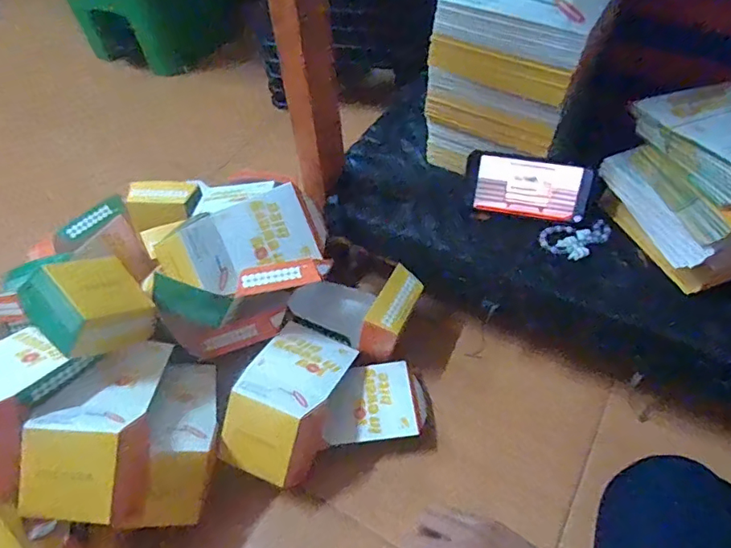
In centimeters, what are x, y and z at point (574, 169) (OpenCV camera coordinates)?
(26.3, -13.1, 65.0)

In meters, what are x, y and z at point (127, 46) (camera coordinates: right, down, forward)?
(-0.578, -0.553, 1.257)

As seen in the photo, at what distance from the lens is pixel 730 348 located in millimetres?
601

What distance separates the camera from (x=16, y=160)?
3.566ft

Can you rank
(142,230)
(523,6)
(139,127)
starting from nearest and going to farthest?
1. (523,6)
2. (142,230)
3. (139,127)

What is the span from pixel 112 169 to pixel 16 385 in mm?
684

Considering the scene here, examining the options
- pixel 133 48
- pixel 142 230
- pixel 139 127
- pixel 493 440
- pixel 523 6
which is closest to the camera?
pixel 523 6

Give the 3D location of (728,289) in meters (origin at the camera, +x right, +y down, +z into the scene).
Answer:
(0.414, 0.018, 0.590)

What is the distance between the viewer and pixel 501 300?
716mm

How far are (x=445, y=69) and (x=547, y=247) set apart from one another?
0.259 m

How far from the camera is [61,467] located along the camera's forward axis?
0.496 meters

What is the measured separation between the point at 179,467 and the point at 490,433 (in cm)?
37.8

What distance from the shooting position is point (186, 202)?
78.0 cm

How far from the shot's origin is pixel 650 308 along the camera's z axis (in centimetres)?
63.9

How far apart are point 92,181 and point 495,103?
2.748 ft

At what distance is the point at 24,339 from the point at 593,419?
67.6 centimetres

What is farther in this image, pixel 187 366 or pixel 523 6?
pixel 187 366

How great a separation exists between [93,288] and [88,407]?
12.6 centimetres

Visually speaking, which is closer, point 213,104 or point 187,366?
point 187,366

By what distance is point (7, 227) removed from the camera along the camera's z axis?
3.246 feet

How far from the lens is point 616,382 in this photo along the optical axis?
0.669 metres

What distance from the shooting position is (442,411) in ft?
2.221
